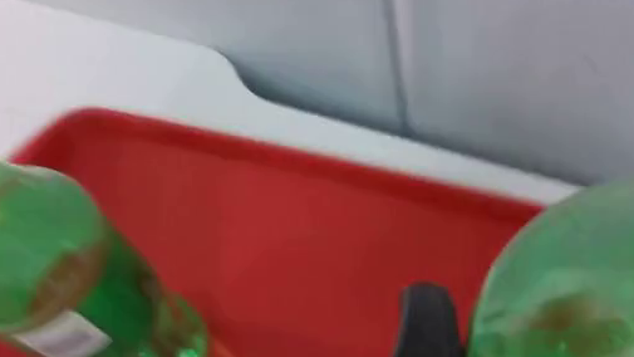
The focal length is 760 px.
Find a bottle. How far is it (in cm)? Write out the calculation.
Position in the image: (42, 274)
Endpoints: (21, 348), (98, 210)
Apparent size = √((98 − 21)² + (348 − 210)²) = 158 px
Real size ≈ 5.8 cm
Distance from the camera = focal length × real size ÷ apparent size = 760 × 5.8 ÷ 158 = 27.9 cm
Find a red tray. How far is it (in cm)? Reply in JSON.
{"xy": [293, 247], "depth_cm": 44.9}
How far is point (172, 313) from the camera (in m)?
0.364
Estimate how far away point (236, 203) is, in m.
0.468
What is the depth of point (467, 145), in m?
0.511
